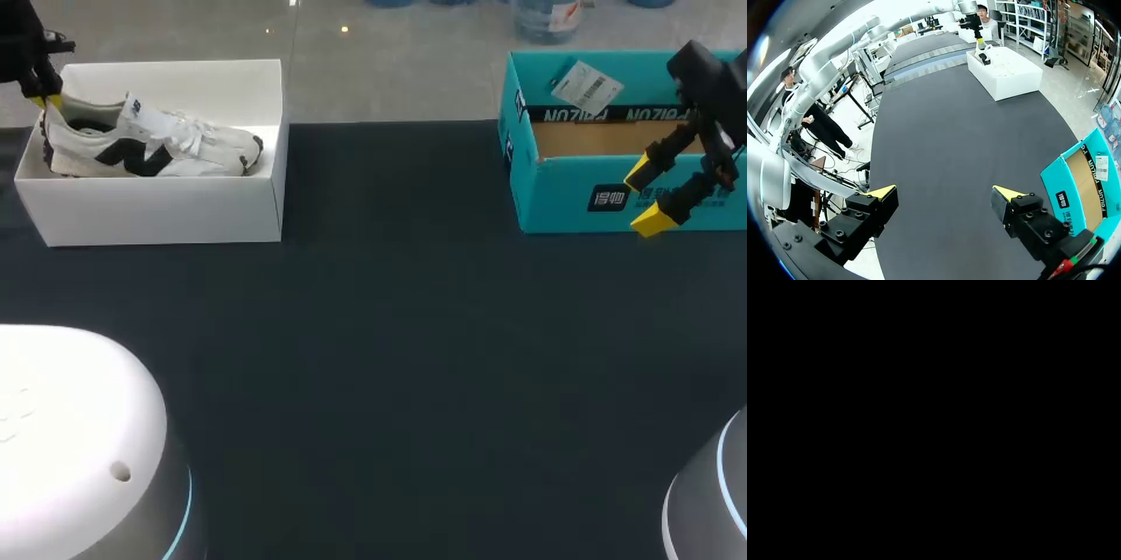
The spot at [1042, 60] further away than the spot at [1014, 162]? Yes
The spot at [906, 83] further away than the spot at [921, 181]? Yes
The spot at [1009, 212] further away than the spot at [966, 44]? No
Find the depth of the spot at [899, 186]. In centimetres, please. Digits only. 48.5
Estimate, in the real 3D scene, the distance from the spot at [1009, 212] to the spot at [899, 186]. In centimetres, please. Digits only. 47.6
